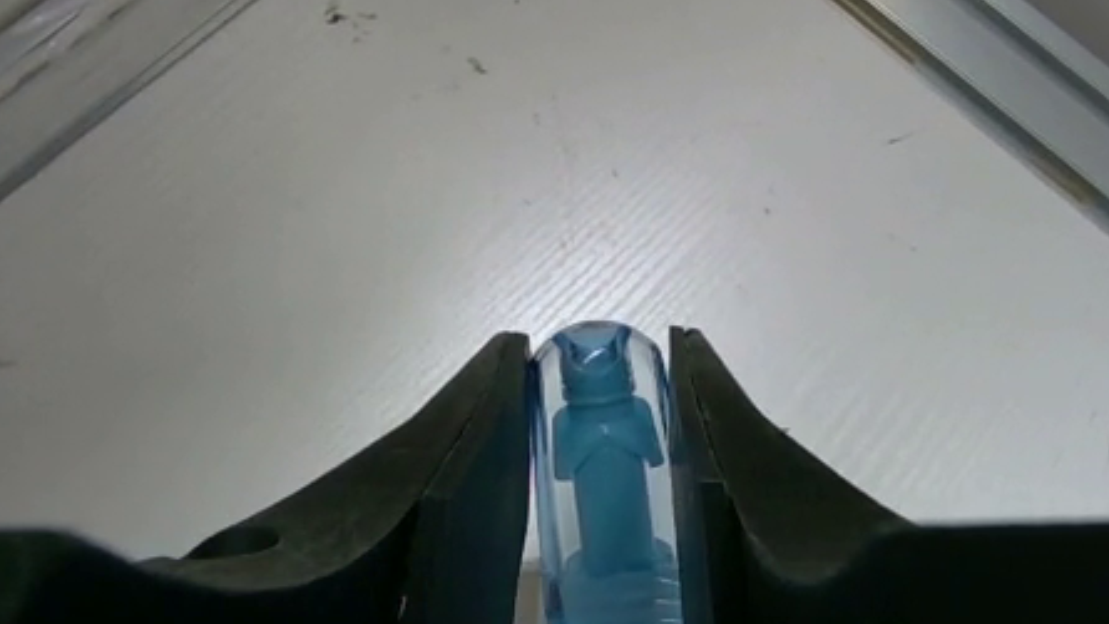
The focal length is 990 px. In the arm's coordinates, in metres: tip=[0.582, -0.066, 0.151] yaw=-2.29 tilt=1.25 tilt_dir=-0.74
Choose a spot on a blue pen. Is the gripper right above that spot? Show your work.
Blue pen: at (600, 406)
Where the gripper would land: (602, 353)
Gap right in the image ≈ 0.000 m
Gap up in the image ≈ -0.009 m
Image right, in the arm's axes = (cos(yaw), sin(yaw)) = (cos(-2.29), sin(-2.29)) = (-0.659, -0.752)
Image up, in the arm's axes = (-sin(yaw), cos(yaw)) = (0.752, -0.659)
Move = gap right × image right + gap up × image up = 0.000 × (-0.659, -0.752) + (-0.009) × (0.752, -0.659) = (-0.007, 0.006) m
New position = tip + move = (0.582, -0.066) + (-0.007, 0.006) = (0.575, -0.060) m
Distance to move = √((-0.007)² + 0.006²) = 0.009 m
Lined up (within 0.02 m)? 0.009 < 0.02, so yes
